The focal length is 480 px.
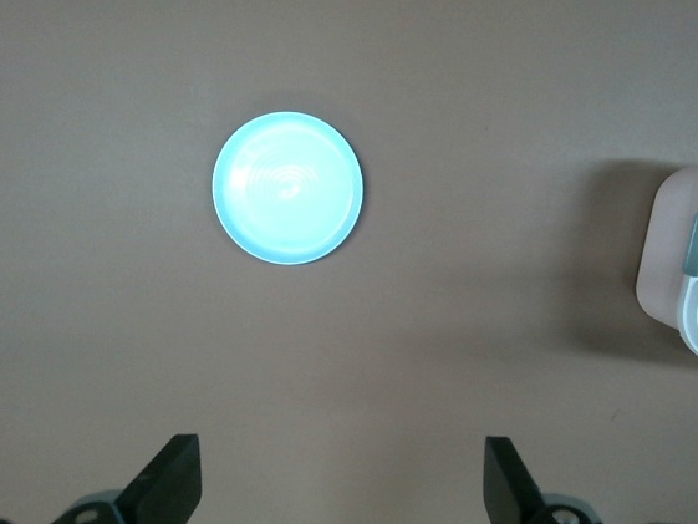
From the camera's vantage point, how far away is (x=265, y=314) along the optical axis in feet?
2.085

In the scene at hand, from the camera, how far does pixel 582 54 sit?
58.7 cm

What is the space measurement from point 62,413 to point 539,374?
0.647 m

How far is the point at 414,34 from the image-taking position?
1.947 feet

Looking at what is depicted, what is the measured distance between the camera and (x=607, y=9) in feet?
1.904

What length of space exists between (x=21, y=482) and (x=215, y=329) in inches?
13.94

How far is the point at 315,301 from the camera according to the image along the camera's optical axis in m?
0.631

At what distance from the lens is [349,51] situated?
59.9 cm

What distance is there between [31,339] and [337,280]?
16.34 inches

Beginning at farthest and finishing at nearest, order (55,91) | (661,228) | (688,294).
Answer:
(55,91), (661,228), (688,294)

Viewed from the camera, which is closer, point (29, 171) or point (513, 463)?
point (513, 463)

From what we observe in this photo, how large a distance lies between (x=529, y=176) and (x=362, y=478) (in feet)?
1.513

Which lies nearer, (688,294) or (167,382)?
(688,294)

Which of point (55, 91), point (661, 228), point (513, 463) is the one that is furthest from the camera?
point (55, 91)

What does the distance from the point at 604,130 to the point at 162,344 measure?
0.632m

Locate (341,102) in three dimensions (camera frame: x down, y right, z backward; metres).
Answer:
(-0.197, -0.009, -0.606)

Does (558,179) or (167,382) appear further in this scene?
(167,382)

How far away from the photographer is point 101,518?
0.104m

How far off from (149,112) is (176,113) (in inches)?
1.28

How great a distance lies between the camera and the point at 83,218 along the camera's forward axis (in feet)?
2.077

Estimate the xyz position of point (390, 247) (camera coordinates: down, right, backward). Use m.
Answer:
(-0.019, 0.053, -0.620)

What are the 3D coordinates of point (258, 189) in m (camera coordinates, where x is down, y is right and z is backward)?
(-0.090, -0.114, -0.616)

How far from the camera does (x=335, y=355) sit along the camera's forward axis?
0.637m
